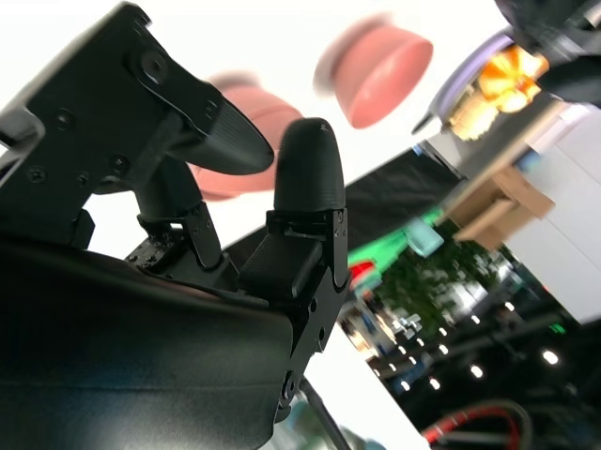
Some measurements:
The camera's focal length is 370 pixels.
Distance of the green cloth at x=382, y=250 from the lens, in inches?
43.3 in.
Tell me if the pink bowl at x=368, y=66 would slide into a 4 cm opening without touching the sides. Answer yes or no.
No.
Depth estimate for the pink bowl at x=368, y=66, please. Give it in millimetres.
356 mm.
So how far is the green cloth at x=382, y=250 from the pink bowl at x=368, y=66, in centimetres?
79.6 cm.
